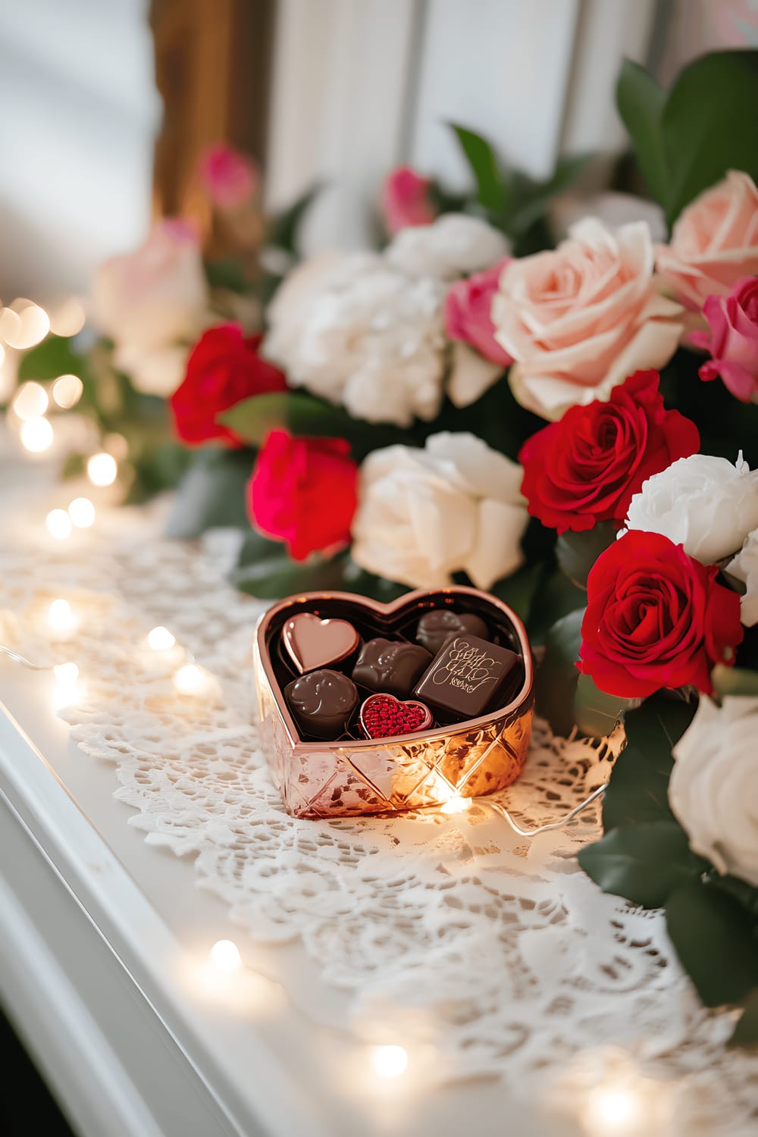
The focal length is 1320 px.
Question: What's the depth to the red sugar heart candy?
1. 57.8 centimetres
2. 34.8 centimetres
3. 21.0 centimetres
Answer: 1

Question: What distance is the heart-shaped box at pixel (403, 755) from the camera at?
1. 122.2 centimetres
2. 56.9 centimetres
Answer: 2

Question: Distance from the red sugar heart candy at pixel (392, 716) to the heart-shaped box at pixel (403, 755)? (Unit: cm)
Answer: 1.9 centimetres

